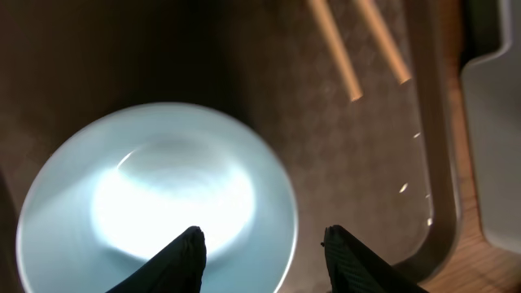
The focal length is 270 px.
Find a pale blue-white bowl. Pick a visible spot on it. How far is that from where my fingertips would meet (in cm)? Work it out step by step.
Where the fingertips would meet: pixel (259, 240), depth ~ 9.5 cm
Pale blue-white bowl: pixel (165, 169), depth ~ 15.9 cm
Forward = object depth - fingertip depth = 15.9 - 9.5 = 6.4 cm
Right of the fingertips ~ -5.7 cm
Down from the fingertips ~ -2.0 cm
Straight-line distance = sqrt(forward**2 + right**2 + down**2) = sqrt(6.4**2 + (-5.7)**2 + (-2.0)**2) = 8.8 cm
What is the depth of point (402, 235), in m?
0.210
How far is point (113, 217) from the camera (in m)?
0.152
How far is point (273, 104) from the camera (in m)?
0.175
